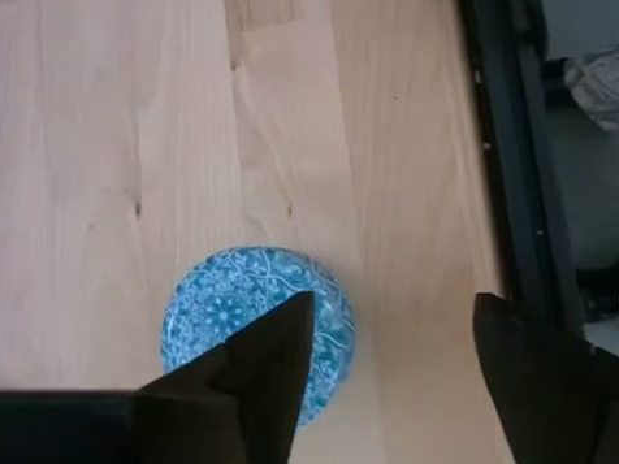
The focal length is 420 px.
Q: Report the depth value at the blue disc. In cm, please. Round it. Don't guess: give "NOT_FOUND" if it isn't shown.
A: 14 centimetres
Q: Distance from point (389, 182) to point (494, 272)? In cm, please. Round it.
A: 6 centimetres
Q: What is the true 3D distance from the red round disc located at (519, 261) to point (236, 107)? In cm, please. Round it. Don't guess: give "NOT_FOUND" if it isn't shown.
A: NOT_FOUND
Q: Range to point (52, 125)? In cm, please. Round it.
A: 21 centimetres
